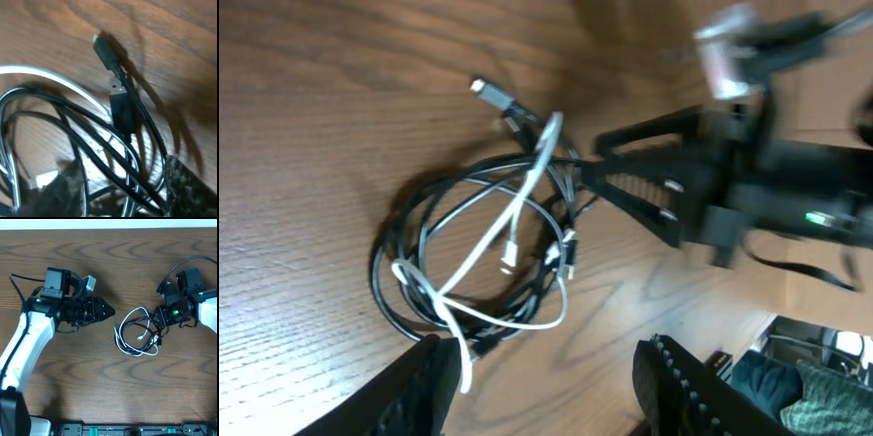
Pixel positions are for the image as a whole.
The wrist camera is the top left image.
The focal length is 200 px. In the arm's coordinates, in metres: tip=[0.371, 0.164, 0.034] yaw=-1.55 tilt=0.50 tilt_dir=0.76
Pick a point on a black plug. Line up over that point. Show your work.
Black plug: at (121, 108)
Going straight down, the gripper lands at: (140, 154)
Offset right in the picture ~ -0.011 m
Offset up in the picture ~ 0.032 m
Picture right, in the arm's axes = (cos(yaw), sin(yaw)) = (cos(-1.55), sin(-1.55)) = (0.021, -1.000)
Picture up, in the arm's axes = (-sin(yaw), cos(yaw)) = (1.000, 0.021)
Move = offset right * picture right + offset up * picture up = -0.011 * (0.021, -1.000) + 0.032 * (1.000, 0.021) = (0.032, 0.012) m
Target = tip + move = (0.371, 0.164) + (0.032, 0.012) = (0.403, 0.176) m
Distance to move = sqrt(0.032**2 + 0.012**2) = 0.034 m
Lined up to begin with (within 0.02 m)? 0.034 >= 0.02, so no
